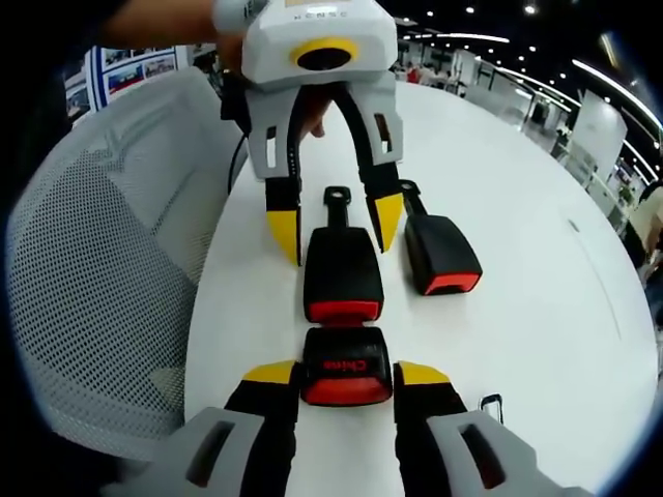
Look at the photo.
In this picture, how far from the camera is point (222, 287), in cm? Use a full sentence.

The range from the camera to point (222, 287) is 16.8 centimeters.

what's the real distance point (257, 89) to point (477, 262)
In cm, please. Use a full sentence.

A string stretched from point (257, 89) to point (477, 262) would measure 19.6 centimeters.

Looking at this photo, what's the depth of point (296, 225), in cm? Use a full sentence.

The camera is separated from point (296, 225) by 15.2 centimeters.

